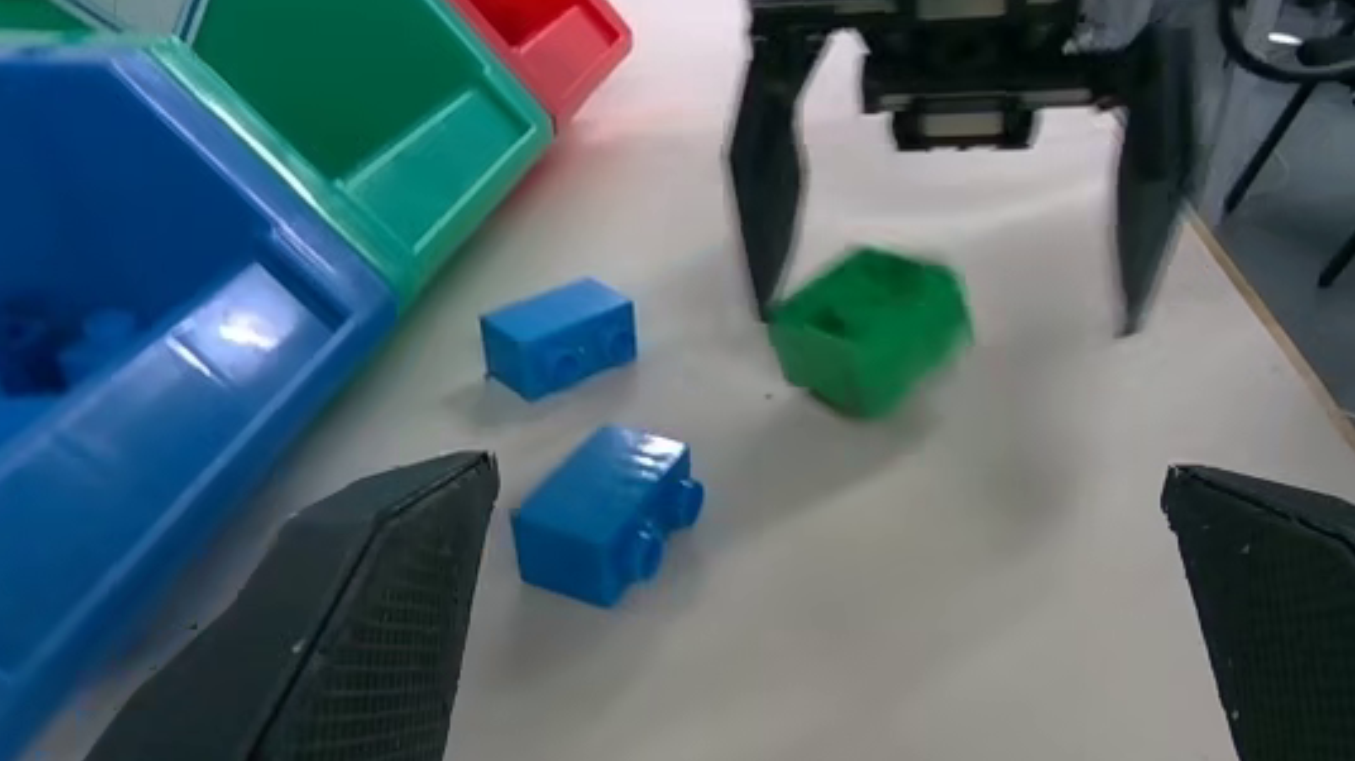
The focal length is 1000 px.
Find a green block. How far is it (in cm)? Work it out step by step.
Position in the image: (870, 329)
Edges: (794, 386), (951, 271)
Size in pixels = sqrt((951 - 794)**2 + (386 - 271)**2) = 195 px
True size ~ 4.5 cm
Distance from the camera = focal length * true size / size in pixels = 1000 * 4.5 / 195 = 23.1 cm
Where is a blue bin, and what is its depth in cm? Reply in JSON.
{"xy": [107, 324], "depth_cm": 19.6}
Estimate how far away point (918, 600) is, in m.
0.175
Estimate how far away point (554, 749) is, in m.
0.149
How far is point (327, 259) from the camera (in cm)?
19.6
